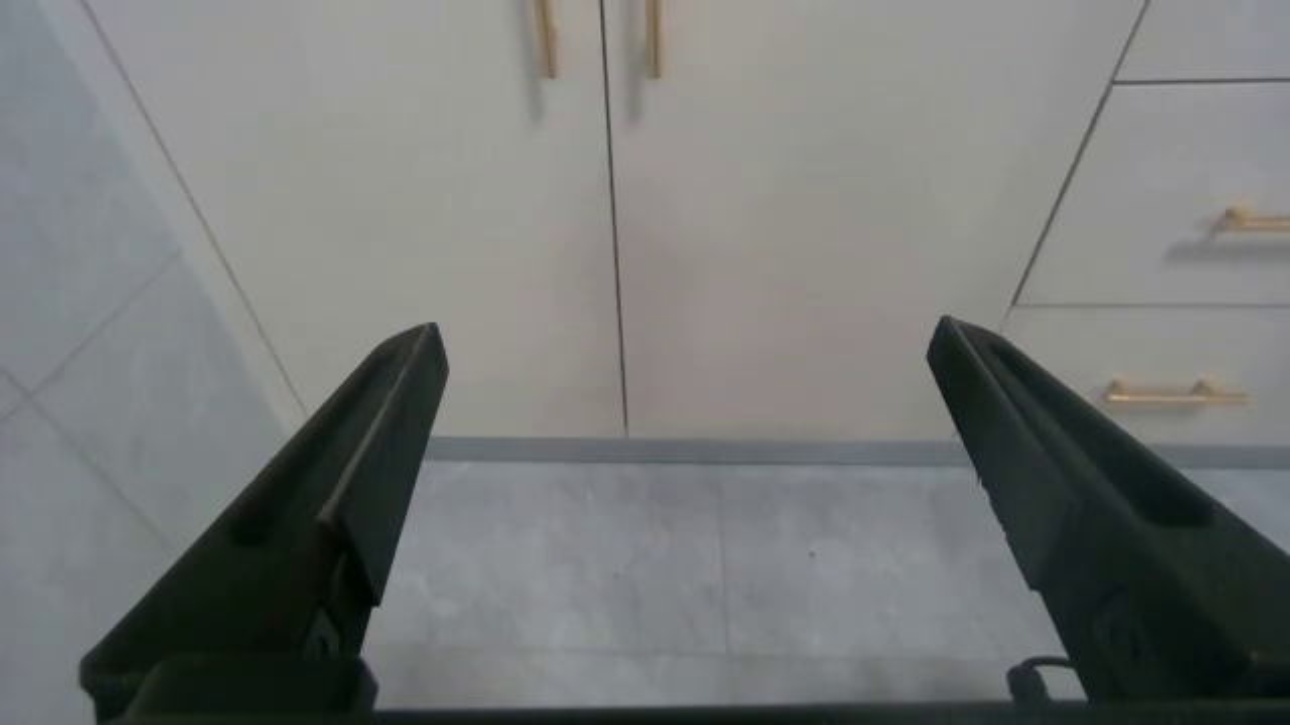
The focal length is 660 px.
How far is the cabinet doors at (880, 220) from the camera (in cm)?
61.6
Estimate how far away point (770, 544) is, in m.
0.847
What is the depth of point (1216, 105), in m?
0.536
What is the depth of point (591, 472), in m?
0.938
